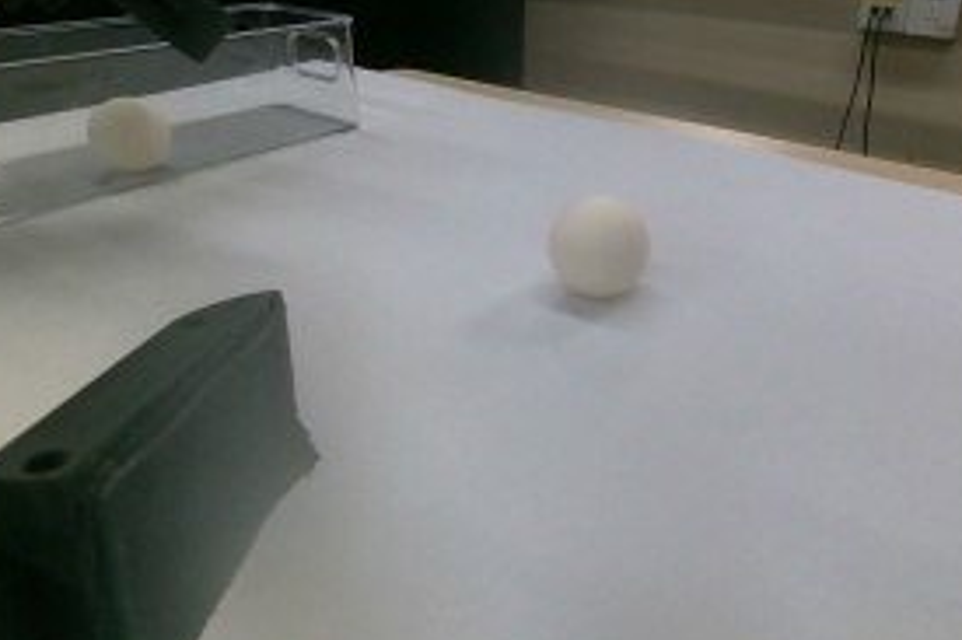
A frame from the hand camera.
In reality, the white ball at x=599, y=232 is 3.7cm wide.
